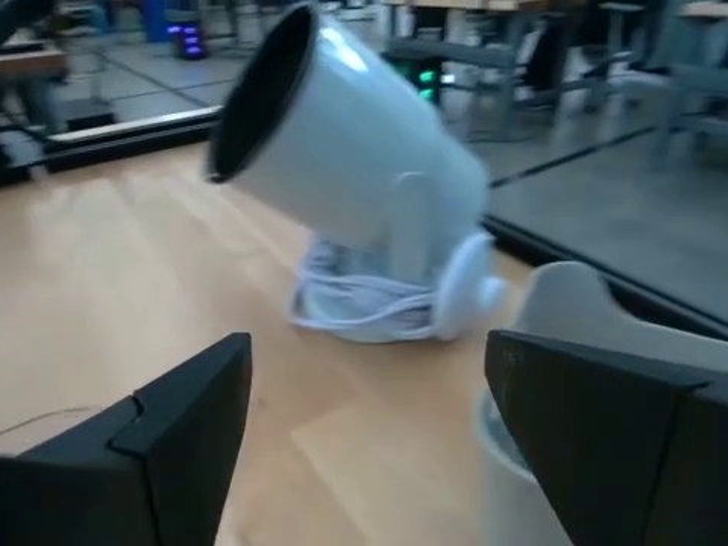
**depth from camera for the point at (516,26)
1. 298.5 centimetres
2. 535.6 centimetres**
1

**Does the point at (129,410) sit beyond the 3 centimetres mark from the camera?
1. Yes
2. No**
1

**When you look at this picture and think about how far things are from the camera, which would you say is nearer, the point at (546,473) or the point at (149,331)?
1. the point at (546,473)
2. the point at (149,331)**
1

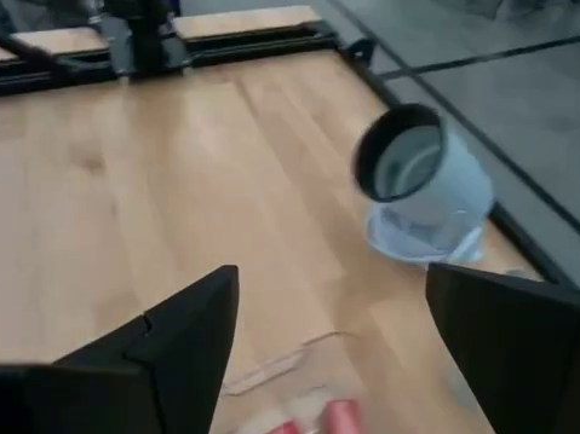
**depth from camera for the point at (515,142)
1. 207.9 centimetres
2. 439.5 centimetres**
1

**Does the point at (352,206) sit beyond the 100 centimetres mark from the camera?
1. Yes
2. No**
2

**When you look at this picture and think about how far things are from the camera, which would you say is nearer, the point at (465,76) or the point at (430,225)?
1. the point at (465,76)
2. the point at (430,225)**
2

